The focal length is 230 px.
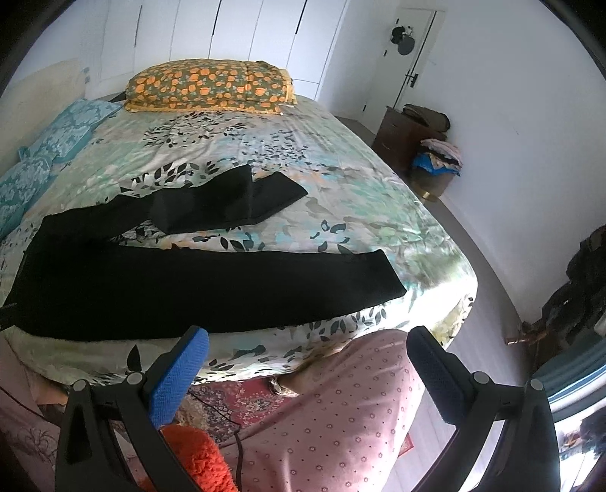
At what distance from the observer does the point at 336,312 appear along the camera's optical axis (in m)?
0.404

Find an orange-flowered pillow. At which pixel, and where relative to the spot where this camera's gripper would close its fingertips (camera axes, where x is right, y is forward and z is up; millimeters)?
(208, 85), offset (-478, 707, 899)

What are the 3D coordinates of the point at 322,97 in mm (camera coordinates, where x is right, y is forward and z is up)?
(223, 2521, 2138)

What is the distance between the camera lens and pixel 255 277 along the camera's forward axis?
0.412 m

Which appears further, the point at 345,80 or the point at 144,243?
the point at 345,80

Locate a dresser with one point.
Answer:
(409, 140)

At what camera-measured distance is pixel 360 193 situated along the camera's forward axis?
27.27 inches

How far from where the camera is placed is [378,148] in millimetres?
2002

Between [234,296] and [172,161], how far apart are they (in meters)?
0.547

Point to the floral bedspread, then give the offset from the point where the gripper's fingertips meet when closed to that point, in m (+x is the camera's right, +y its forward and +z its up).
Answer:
[288, 151], offset (-0.063, 0.649, 0.428)

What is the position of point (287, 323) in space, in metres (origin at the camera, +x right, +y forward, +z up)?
(-0.029, 0.373, -0.104)

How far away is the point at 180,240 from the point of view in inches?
17.12

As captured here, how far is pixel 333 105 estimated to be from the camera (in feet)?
8.736

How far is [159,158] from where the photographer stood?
619 mm

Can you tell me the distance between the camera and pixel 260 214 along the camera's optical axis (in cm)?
52.4

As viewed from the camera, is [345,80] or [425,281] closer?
[425,281]

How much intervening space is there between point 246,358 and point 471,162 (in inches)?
85.26

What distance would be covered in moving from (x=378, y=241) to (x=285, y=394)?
52.3cm

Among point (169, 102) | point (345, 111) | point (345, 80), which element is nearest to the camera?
point (169, 102)

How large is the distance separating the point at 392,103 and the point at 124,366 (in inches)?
126.38
